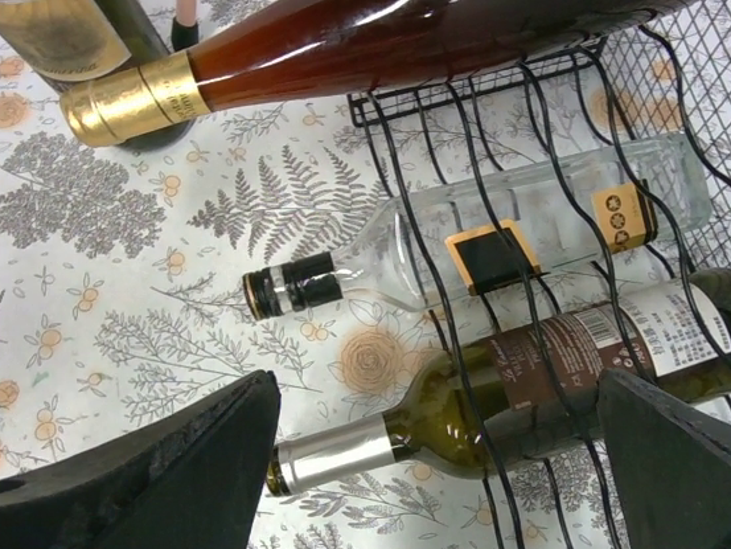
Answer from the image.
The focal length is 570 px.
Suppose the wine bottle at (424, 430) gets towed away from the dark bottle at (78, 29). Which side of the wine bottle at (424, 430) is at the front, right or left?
right

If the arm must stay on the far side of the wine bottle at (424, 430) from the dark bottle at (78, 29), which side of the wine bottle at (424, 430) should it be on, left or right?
right

